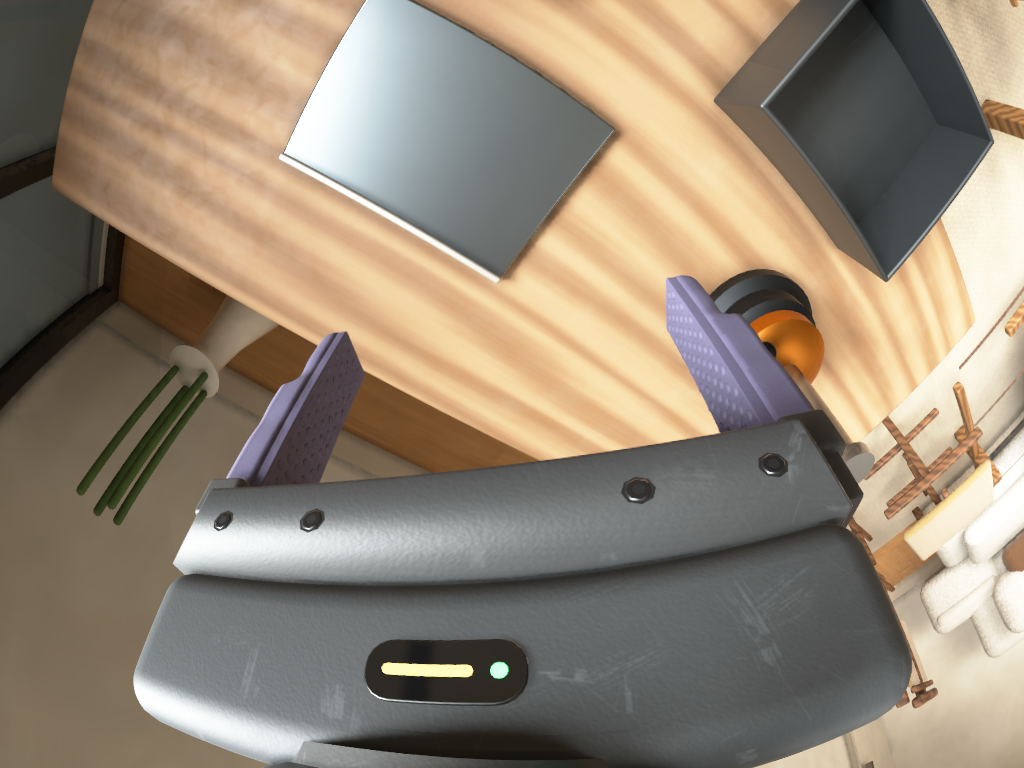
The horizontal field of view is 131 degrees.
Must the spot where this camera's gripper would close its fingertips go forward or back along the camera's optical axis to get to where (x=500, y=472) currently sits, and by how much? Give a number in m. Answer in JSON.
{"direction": "back", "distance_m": 0.085}

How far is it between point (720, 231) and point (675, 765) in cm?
44.2

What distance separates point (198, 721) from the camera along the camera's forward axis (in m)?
0.037

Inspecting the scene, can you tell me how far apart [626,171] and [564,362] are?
0.689 ft

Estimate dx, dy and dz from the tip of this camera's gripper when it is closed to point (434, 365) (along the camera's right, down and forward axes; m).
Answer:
(-0.082, -0.001, 0.331)

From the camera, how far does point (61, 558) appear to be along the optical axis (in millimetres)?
666

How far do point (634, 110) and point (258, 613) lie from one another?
40.6 cm

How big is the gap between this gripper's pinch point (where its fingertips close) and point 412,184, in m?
0.269

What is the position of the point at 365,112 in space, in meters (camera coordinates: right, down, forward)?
(-0.123, -0.228, 0.315)

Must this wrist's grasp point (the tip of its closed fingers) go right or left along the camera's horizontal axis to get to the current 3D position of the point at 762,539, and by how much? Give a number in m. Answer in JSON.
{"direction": "right", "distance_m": 0.035}

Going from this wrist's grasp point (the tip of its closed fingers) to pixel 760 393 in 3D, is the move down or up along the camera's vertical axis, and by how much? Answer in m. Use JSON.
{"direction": "down", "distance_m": 0.022}

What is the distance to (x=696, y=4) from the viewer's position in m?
0.259

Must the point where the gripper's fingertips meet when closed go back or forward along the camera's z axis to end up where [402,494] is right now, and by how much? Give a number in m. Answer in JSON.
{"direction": "back", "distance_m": 0.085}

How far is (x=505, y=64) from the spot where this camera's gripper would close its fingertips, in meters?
0.276

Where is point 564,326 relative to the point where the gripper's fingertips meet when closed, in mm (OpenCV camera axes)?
(56, -39, 302)

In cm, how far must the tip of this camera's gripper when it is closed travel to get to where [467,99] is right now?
26.8

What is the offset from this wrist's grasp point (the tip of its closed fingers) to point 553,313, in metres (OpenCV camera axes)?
(0.044, -0.051, 0.293)

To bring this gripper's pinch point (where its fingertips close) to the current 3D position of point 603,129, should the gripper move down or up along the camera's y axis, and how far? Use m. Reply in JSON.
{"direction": "up", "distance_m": 0.192}

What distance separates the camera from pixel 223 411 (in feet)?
4.347

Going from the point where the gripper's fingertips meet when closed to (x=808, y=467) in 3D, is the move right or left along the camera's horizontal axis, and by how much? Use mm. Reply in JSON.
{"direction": "right", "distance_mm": 45}
